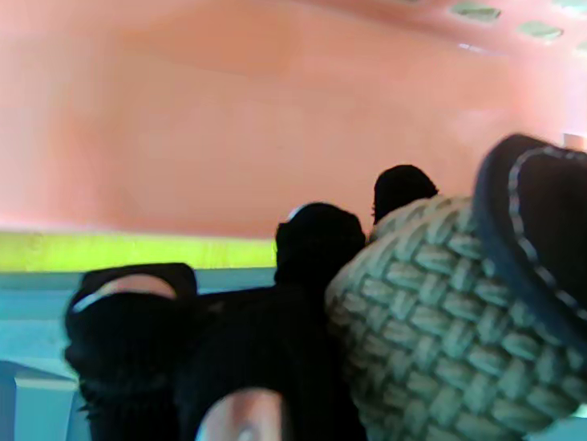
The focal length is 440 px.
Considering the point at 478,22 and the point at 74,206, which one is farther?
the point at 478,22

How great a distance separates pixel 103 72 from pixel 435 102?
0.359 ft

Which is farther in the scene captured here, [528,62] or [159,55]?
[528,62]

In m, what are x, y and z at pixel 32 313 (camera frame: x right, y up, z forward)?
(-0.265, -0.097, 0.485)

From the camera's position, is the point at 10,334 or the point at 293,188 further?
the point at 10,334

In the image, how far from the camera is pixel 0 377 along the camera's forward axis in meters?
0.475

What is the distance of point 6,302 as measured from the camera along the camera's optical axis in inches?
19.56

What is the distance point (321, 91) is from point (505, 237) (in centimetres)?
9.9

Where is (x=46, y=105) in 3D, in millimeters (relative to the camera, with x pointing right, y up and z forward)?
(-65, 31, 129)

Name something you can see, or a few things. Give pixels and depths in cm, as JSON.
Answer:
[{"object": "pink box wall", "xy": [162, 113], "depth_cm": 13.8}, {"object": "roll", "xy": [450, 340], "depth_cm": 7.0}]

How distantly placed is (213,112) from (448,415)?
11.0 centimetres

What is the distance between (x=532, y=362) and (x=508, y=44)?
0.137m

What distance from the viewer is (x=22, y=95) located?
12.8cm

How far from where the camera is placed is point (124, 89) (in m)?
0.136

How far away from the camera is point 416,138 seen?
6.19 inches

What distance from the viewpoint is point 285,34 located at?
0.484 feet

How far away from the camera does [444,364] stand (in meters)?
0.070

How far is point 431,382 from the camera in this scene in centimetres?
7.1
